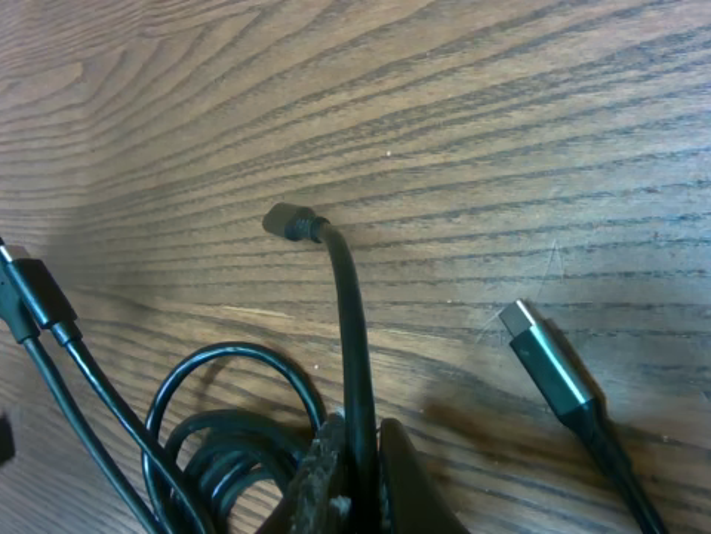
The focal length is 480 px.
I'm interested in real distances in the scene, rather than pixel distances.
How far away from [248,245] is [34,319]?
6.8 cm

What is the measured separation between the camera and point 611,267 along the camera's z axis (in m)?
0.112

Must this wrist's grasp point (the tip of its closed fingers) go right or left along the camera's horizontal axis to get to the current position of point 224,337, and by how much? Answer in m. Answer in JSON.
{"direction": "left", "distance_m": 0.051}

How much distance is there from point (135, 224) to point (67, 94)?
11.1cm

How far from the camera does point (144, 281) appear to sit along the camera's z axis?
0.206 meters

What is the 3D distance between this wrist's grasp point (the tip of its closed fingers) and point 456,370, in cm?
4.2

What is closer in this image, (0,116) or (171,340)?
(171,340)

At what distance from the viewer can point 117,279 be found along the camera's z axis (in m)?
0.216

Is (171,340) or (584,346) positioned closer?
(584,346)

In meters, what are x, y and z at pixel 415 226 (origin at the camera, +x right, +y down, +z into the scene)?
(0.018, -0.012, 0.142)

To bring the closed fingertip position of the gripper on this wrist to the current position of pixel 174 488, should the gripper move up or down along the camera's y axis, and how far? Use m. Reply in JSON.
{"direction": "down", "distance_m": 0.036}

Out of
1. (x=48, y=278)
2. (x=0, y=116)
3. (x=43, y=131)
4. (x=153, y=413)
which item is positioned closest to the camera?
(x=48, y=278)

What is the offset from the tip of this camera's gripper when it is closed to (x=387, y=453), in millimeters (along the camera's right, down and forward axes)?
(1, -5, -19)

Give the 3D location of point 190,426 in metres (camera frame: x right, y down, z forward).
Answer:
(-0.056, 0.055, 0.167)

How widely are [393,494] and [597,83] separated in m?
0.112

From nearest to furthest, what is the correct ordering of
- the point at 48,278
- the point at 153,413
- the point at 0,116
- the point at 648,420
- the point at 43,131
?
the point at 648,420 → the point at 48,278 → the point at 153,413 → the point at 43,131 → the point at 0,116

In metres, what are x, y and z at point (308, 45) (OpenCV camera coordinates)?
(-0.017, -0.082, 0.177)

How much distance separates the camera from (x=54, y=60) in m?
0.283

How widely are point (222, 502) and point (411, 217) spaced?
0.110 m

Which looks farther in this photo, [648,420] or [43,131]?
[43,131]

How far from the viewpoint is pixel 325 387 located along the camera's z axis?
15.0 centimetres

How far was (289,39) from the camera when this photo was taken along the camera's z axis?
182 millimetres

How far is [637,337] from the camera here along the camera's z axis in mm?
107

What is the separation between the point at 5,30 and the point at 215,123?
243mm

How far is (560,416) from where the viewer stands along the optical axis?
0.361 ft

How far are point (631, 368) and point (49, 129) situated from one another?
304 mm

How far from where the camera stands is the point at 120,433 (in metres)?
0.199
